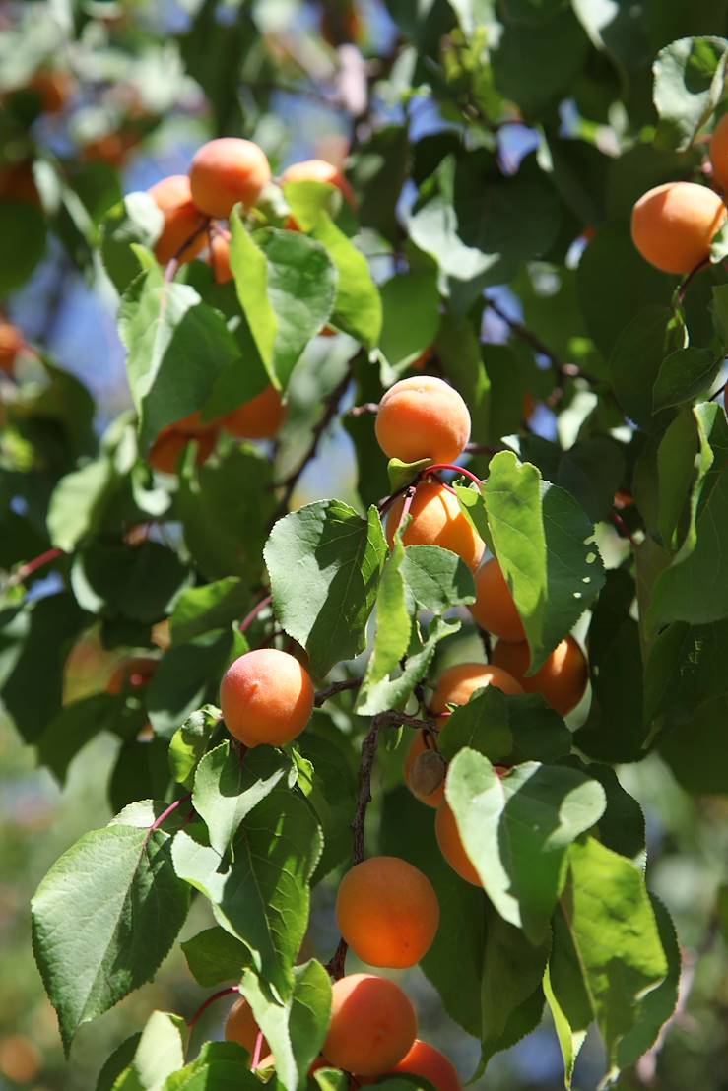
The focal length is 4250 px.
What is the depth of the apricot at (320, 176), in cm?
176.9
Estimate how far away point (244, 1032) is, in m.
1.541
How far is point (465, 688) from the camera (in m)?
1.569
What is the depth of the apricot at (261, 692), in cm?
152.5
